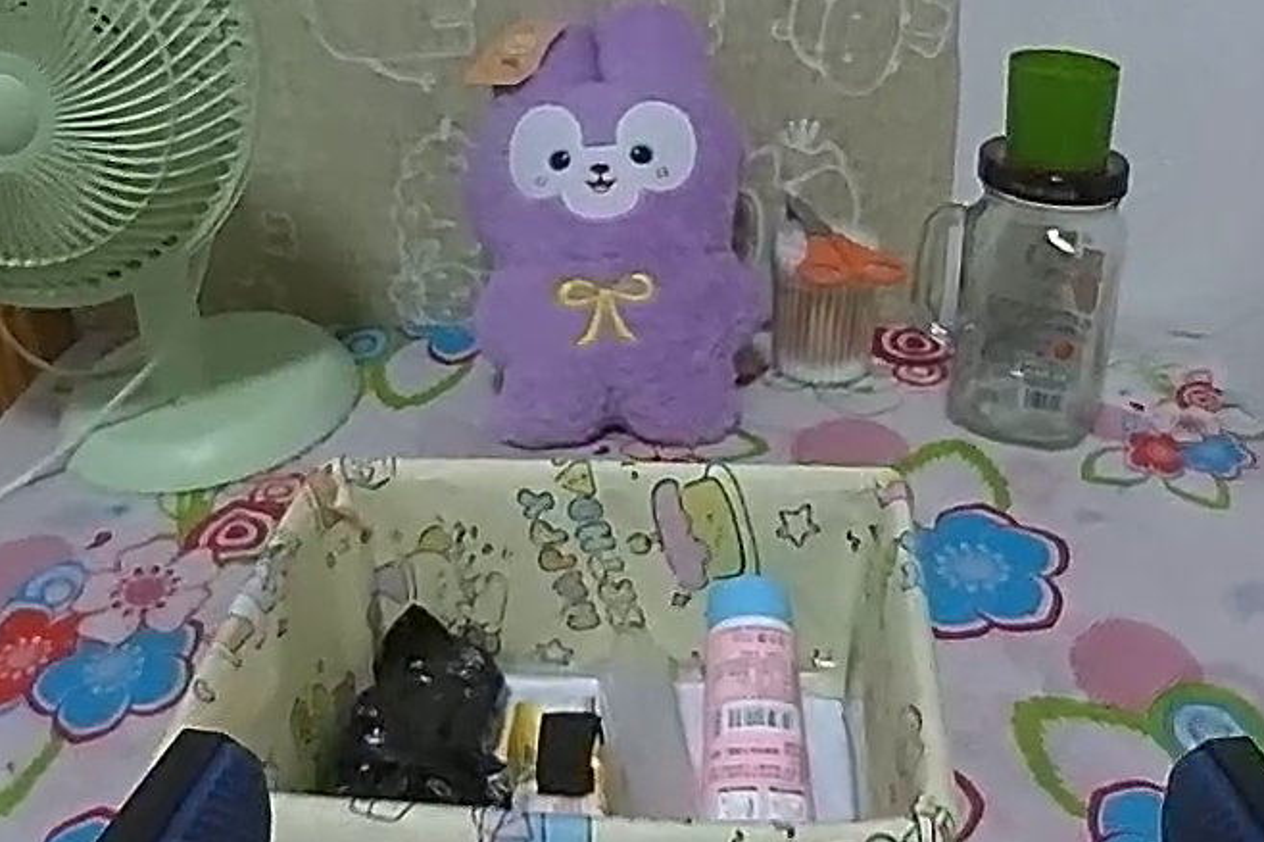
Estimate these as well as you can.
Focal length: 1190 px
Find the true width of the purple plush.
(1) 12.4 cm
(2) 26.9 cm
1
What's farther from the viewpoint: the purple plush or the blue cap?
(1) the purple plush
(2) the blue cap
1
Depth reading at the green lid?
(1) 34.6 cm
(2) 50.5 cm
2
